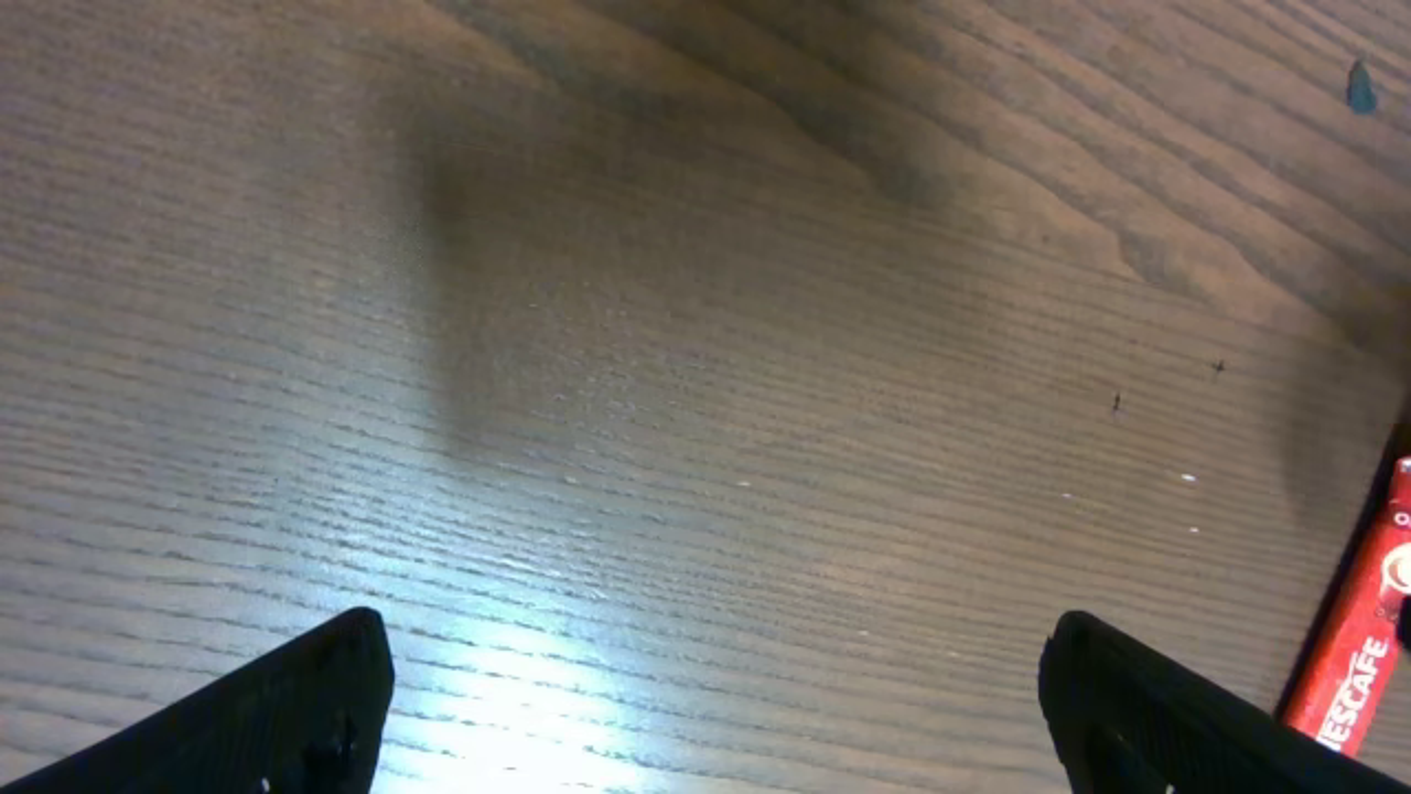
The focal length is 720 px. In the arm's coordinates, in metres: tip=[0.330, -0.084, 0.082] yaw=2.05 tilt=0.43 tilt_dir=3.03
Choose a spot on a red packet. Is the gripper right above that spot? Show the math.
Red packet: at (1345, 680)
Spot straight below the gripper: (618, 489)
Error right in the image ≈ 0.250 m
Error up in the image ≈ -0.077 m
Image right, in the arm's axes = (cos(yaw), sin(yaw)) = (cos(2.05), sin(2.05)) = (-0.461, 0.887)
Image up, in the arm's axes = (-sin(yaw), cos(yaw)) = (-0.887, -0.461)
Move = error right · image right + error up · image up = 0.250 · (-0.461, 0.887) + (-0.077) · (-0.887, -0.461) = (-0.047, 0.257) m
Goal = tip + move = (0.330, -0.084) + (-0.047, 0.257) = (0.283, 0.173) m
Length of the move = √((-0.047)² + 0.257²) = 0.261 m
Lined up (within 0.02 m)? 0.261 ≥ 0.02, so no
